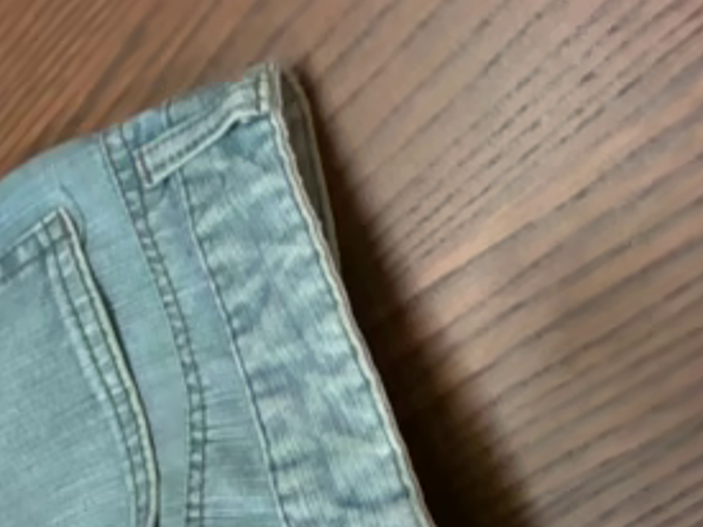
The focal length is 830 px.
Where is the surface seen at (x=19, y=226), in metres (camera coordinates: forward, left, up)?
(0.282, 0.115, 0.013)

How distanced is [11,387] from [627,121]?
222mm

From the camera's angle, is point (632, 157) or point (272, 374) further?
point (272, 374)

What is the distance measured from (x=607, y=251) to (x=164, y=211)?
132 mm

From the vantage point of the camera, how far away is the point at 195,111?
253mm

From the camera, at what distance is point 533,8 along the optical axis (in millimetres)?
224

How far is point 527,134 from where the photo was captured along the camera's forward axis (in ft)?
0.748

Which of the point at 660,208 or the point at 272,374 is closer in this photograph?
the point at 660,208

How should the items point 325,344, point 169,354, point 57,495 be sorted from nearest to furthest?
point 325,344, point 169,354, point 57,495

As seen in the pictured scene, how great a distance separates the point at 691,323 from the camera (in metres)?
0.218

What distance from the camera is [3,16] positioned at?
0.287 m

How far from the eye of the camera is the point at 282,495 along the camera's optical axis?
244 mm

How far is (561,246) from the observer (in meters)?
0.228

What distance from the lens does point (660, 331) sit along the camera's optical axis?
0.725ft

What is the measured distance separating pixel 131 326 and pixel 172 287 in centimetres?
2.2

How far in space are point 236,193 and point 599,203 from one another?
0.336 ft

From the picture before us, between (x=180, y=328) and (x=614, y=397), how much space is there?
0.130 meters

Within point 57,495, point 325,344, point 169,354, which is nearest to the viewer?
point 325,344

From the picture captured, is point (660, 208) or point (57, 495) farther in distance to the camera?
point (57, 495)

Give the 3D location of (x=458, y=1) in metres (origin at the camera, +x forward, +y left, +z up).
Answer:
(0.231, -0.029, 0.071)

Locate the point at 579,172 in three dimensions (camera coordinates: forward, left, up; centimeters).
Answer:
(22.4, -6.0, 2.4)

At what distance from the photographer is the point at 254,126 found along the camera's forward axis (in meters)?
0.244

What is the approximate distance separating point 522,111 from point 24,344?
185mm
